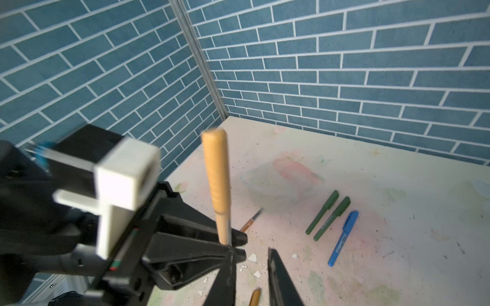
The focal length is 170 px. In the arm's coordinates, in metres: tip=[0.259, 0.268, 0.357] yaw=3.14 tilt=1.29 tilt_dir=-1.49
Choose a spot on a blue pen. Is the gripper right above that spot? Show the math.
Blue pen: pixel (353, 216)
Going straight down, the gripper lands: below the image
Offset right in the image ≈ 0.169 m
Offset up in the image ≈ 0.180 m
Image right, in the arm's axes = (cos(yaw), sin(yaw)) = (cos(3.14), sin(3.14)) = (-1.000, 0.002)
Image up, in the arm's axes = (-sin(yaw), cos(yaw)) = (-0.002, -1.000)
Move = offset right × image right + offset up × image up = 0.169 × (-1.000, 0.002) + 0.180 × (-0.002, -1.000) = (-0.169, -0.180) m
New position = tip + move = (0.259, 0.268) + (-0.169, -0.180) = (0.090, 0.088) m
Distance to move = √((-0.169)² + (-0.180)²) = 0.247 m
Lined up (within 0.02 m)? 0.247 ≥ 0.02, so no
